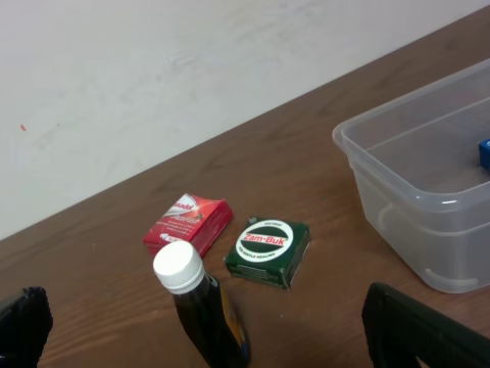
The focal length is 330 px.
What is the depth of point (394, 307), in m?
0.08
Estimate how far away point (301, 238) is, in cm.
31.1
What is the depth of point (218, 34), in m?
0.56
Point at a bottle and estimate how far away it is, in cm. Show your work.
Position in the image: (212, 327)
Edges: (180, 319), (225, 295)
Apparent size = √((225 - 180)² + (319 - 295)²) = 51 px
Actual size ≈ 3.5 cm
Distance = focal length × actual size / apparent size = 330 × 3.5 / 51 = 22.6 cm
